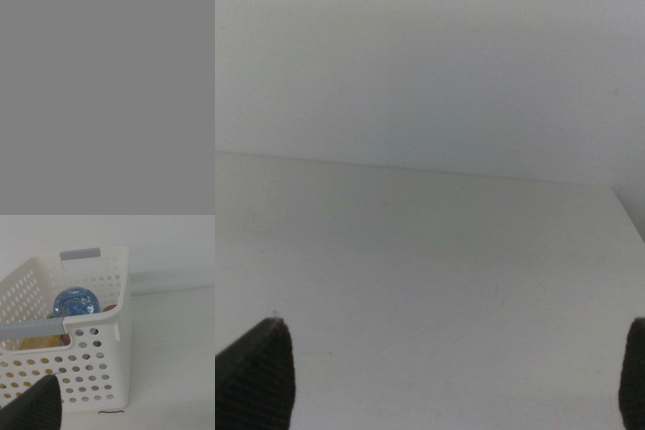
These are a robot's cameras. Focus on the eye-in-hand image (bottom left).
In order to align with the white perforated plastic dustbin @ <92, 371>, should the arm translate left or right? left
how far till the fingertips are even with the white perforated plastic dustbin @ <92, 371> 0.138 meters
